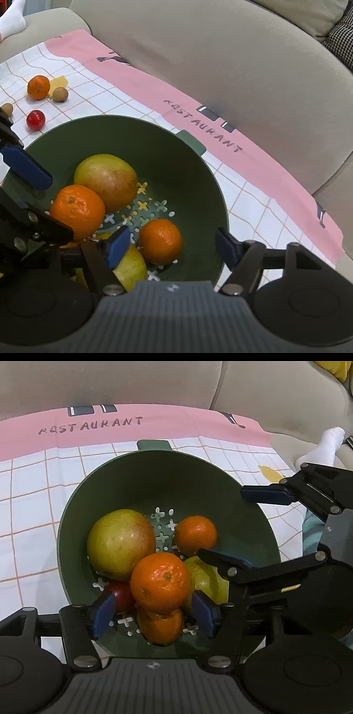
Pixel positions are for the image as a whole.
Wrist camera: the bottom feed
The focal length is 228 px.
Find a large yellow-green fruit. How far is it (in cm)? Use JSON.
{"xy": [121, 543], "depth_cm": 18.1}
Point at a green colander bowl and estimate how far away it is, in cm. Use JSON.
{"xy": [127, 484], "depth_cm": 21.0}
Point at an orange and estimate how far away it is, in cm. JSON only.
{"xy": [161, 581], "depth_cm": 15.6}
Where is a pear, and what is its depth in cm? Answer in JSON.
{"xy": [209, 585], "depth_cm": 18.6}
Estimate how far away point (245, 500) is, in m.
0.21
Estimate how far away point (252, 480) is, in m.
0.36
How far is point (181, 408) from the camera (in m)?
0.39
